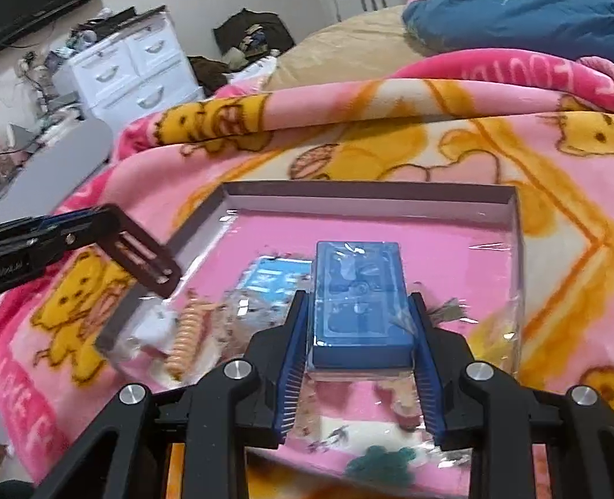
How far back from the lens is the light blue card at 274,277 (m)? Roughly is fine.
About 0.30m.

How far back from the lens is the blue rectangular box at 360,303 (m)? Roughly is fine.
About 0.10m.

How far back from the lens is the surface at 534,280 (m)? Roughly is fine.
About 0.22m.

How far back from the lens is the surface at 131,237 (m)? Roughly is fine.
About 0.24m.

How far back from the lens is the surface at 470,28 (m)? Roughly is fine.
About 0.46m.

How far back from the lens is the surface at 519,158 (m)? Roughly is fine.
About 0.31m.

